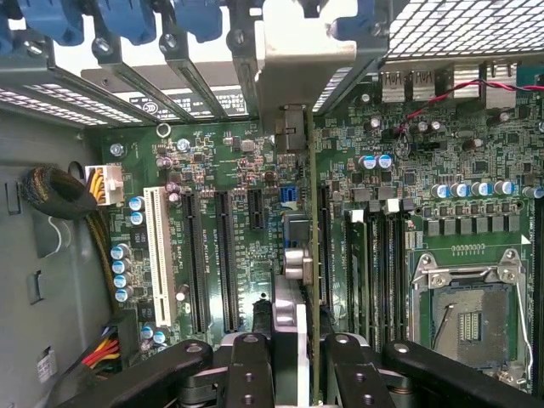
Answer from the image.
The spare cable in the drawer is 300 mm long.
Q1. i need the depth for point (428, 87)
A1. 8 inches

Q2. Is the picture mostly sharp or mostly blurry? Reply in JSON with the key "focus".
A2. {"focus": "mostly sharp"}

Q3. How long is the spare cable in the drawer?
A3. The spare cable in the drawer is 300 mm long.

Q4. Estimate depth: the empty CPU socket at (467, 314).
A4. 9 inches

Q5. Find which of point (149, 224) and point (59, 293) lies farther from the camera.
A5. point (149, 224)

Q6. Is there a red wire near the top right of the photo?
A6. Yes, a red wire runs across the top right.

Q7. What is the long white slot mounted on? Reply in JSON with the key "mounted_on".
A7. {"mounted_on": "green circuit board"}

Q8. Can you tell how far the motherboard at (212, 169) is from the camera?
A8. 8 inches

